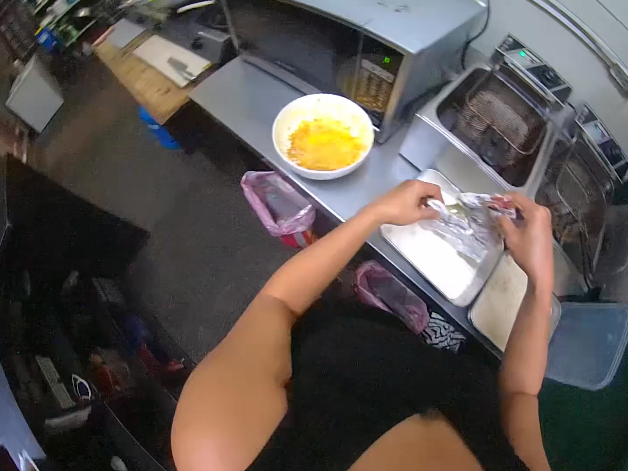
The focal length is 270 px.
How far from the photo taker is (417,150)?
57.1 centimetres

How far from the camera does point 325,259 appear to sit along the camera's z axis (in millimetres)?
365

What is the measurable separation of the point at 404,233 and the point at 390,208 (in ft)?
0.49

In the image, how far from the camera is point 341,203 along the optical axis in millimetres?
571

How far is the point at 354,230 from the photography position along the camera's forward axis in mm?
374

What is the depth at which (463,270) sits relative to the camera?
50.7 cm

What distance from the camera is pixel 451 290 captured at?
0.49 metres

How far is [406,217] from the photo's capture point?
1.248 ft

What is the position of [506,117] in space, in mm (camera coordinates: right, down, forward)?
(472, -298, 495)

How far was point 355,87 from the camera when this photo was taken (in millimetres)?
488

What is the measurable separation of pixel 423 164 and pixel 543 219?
1.197ft

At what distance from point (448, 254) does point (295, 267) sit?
0.34 m

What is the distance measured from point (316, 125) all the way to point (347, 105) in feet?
0.29

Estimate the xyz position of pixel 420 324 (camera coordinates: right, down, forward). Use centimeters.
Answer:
(28.9, 24.4, 67.0)

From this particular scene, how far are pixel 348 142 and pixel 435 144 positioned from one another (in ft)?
0.68

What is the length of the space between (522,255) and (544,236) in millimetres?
38

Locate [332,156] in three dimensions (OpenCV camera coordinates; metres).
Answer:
(0.039, -0.172, 0.574)

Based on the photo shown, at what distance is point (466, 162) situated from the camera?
54.4 cm
